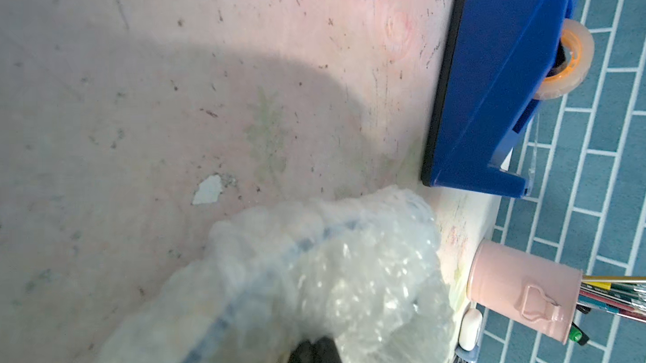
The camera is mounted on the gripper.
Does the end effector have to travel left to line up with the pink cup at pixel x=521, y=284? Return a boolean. False
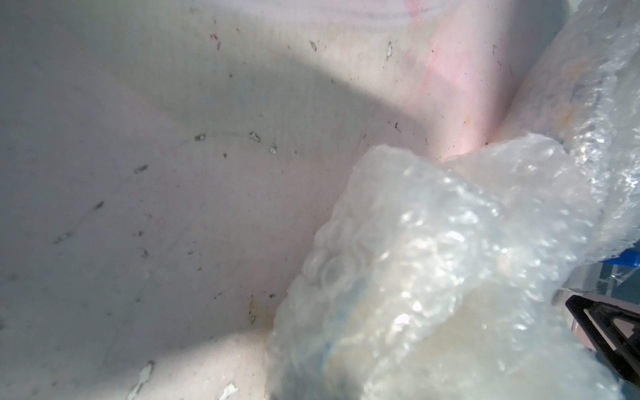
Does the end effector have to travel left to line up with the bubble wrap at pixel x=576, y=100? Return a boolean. False
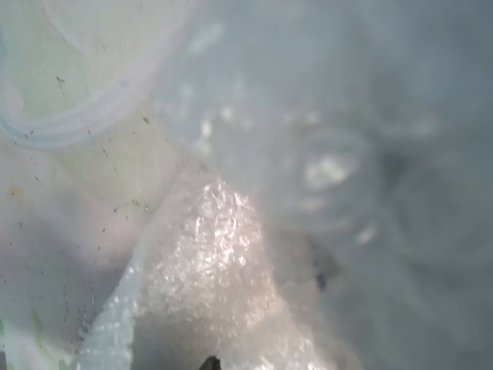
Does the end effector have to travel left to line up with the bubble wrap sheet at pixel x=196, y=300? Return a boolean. True
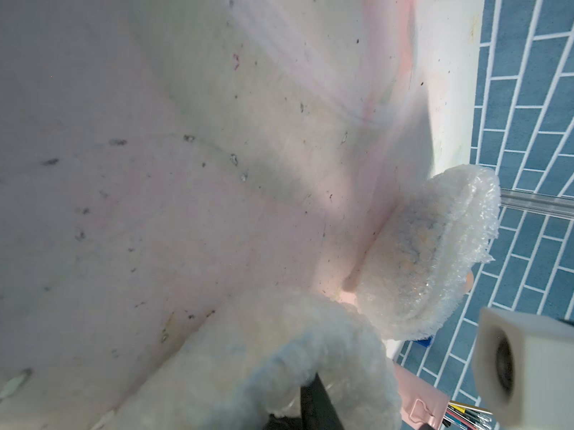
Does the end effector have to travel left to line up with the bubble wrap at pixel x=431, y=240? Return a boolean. False
